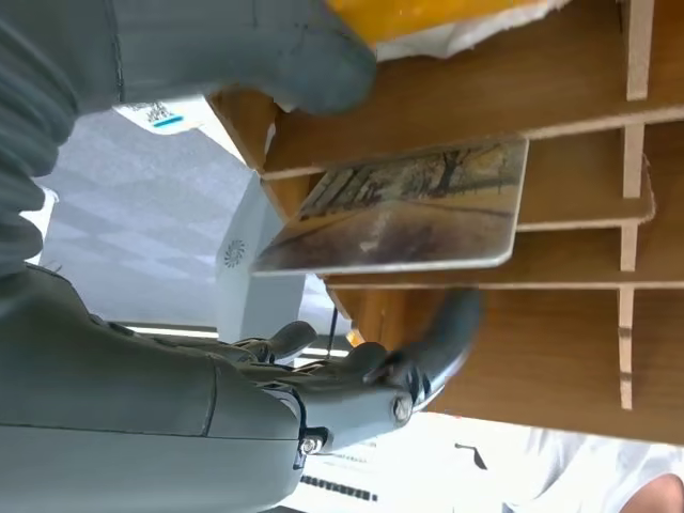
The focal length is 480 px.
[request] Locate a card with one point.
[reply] (x=400, y=208)
